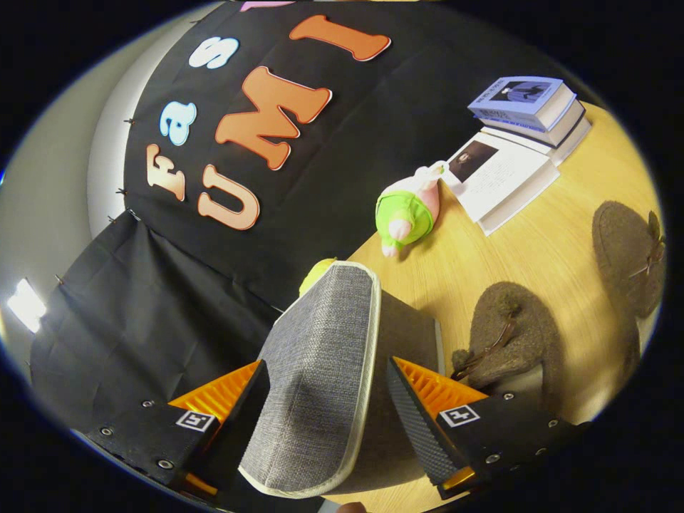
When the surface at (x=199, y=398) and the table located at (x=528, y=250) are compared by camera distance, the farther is the table located at (x=528, y=250).
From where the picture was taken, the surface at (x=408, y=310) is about 238 mm away.
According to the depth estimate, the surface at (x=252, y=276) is 1100 mm from the camera.
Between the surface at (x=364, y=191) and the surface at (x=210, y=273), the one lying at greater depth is the surface at (x=210, y=273).
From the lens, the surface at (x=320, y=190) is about 740 mm away.
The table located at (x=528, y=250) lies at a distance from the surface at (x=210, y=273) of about 1214 mm.
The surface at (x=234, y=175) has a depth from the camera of 751 mm.
